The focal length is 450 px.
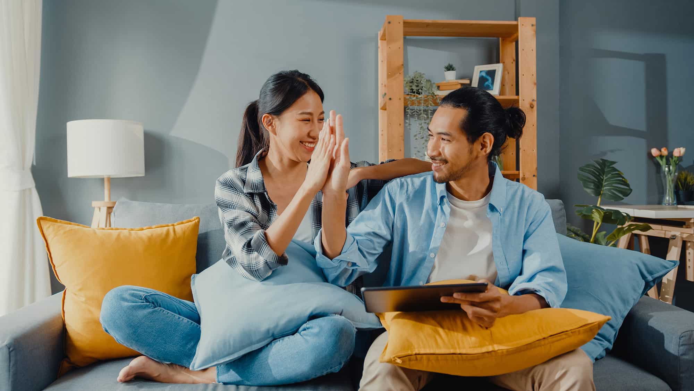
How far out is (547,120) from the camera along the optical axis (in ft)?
11.0

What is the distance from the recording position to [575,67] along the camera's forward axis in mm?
3486

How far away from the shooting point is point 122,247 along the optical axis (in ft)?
4.96

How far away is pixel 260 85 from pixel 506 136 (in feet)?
7.02

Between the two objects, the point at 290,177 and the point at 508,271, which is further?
the point at 290,177

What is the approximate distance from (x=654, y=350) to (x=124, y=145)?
276 cm

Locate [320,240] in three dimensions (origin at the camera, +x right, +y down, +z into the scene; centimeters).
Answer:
(-8, 14, 140)

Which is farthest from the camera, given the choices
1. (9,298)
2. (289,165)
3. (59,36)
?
(59,36)

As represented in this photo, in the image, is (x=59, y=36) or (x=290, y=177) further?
(x=59, y=36)

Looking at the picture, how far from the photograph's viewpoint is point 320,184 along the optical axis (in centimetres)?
134

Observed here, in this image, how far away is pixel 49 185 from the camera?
312cm

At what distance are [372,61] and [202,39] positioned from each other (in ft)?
4.07

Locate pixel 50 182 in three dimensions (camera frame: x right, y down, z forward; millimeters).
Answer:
(-2070, -90, 3121)

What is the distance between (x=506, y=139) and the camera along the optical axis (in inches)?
63.5

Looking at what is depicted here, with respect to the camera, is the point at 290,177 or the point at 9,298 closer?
the point at 290,177

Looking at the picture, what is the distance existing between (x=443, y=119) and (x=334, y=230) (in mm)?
507

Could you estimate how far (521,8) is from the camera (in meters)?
3.34

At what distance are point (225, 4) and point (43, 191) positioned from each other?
183cm

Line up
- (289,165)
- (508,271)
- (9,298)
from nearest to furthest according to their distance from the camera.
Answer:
(508,271)
(289,165)
(9,298)

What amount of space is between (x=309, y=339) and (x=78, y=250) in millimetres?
861

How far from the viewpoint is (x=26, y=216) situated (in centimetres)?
269

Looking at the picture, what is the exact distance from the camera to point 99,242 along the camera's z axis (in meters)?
1.50

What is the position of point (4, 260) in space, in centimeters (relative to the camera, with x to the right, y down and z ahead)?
(-194, 37, 254)
